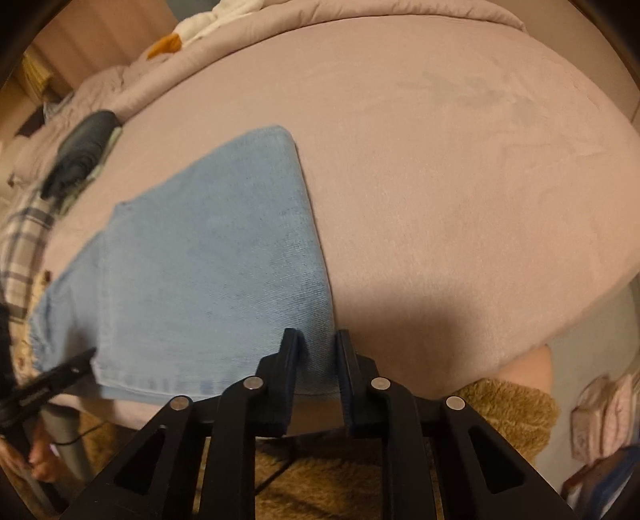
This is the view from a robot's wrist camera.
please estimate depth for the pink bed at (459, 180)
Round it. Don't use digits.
Fourteen centimetres.
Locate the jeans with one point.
(208, 280)
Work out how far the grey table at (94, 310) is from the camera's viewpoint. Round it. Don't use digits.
Not in view.
